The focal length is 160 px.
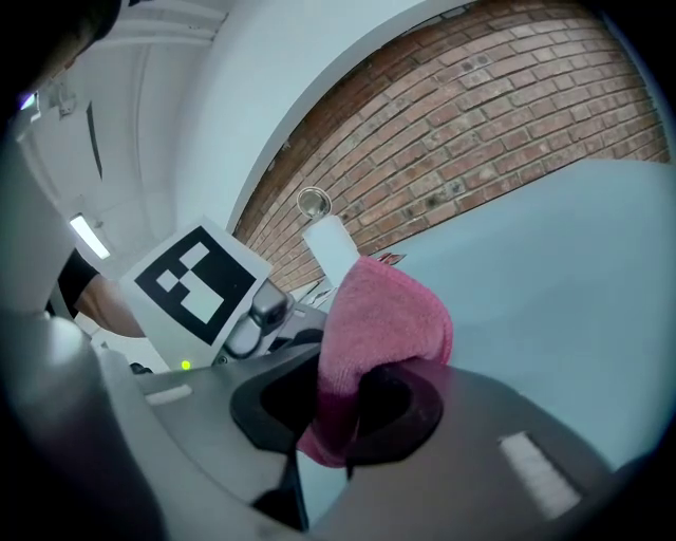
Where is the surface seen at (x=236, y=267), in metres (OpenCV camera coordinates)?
(-0.068, 0.000, 0.094)

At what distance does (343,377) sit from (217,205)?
1.365 metres

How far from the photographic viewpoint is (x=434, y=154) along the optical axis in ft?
1.357

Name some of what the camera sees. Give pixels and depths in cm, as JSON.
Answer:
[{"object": "cloth", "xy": [386, 316], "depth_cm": 8.3}]

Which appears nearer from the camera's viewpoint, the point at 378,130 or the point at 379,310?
the point at 379,310

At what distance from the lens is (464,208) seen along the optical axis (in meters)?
0.438

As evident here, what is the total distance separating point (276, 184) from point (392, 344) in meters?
0.950

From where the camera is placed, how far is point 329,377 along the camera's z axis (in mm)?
72

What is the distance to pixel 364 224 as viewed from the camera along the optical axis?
2.136ft

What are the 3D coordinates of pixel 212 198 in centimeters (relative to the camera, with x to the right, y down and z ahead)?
(-95.0, -51.8, 95.7)

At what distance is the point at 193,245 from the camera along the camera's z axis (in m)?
0.074

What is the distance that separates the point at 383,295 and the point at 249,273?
0.089 m

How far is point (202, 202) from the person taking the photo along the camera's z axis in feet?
3.582

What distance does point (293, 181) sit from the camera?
73.0 cm

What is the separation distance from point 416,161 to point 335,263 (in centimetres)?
44.6

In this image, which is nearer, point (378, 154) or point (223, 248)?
point (223, 248)

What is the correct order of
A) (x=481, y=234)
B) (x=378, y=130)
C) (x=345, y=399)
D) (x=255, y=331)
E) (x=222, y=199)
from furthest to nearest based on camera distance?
(x=222, y=199)
(x=378, y=130)
(x=481, y=234)
(x=255, y=331)
(x=345, y=399)

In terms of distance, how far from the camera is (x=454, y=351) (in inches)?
4.78
